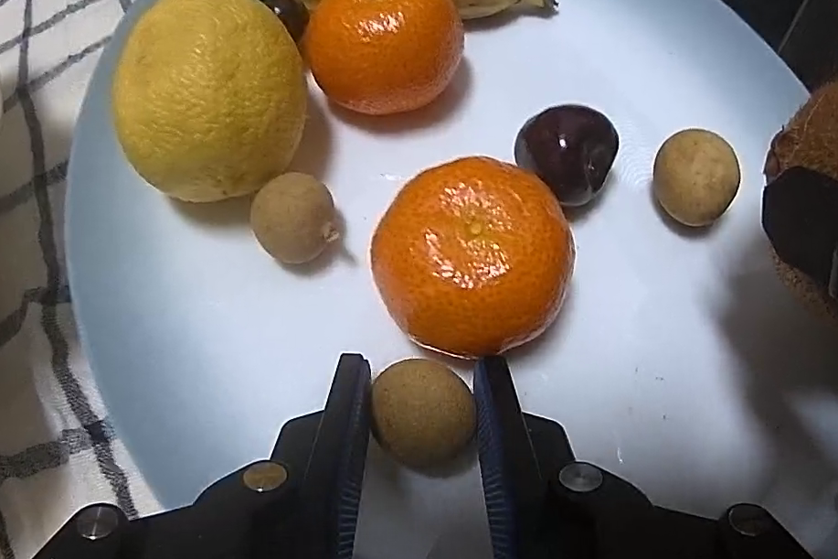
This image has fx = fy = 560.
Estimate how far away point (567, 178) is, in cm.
14.2
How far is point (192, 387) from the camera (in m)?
0.128
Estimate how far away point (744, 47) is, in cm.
16.6
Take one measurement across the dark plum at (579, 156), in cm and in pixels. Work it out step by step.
True size ≈ 2.6 cm
Opposite edges: (535, 116), (605, 179)
Size in the image = √((605 − 535)² + (179 − 116)²) = 94 px
